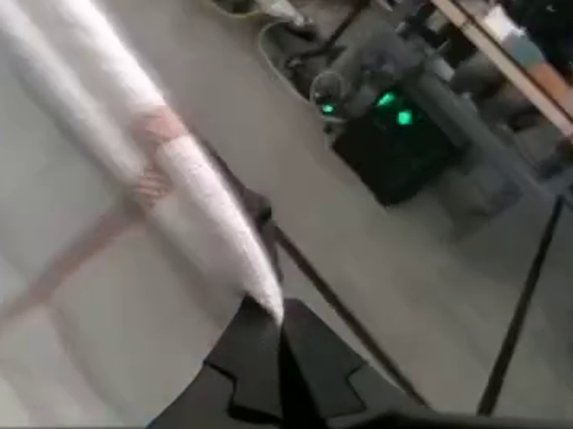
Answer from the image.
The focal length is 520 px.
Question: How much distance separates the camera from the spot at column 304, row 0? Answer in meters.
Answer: 3.186 meters

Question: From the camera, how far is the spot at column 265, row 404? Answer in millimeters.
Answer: 64 millimeters

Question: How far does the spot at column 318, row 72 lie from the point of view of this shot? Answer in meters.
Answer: 2.894 meters

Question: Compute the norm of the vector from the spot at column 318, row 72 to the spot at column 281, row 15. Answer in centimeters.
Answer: 45.6 centimeters

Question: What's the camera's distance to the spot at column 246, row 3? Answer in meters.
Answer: 3.065 meters

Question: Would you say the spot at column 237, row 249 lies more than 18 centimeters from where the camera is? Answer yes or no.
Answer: no

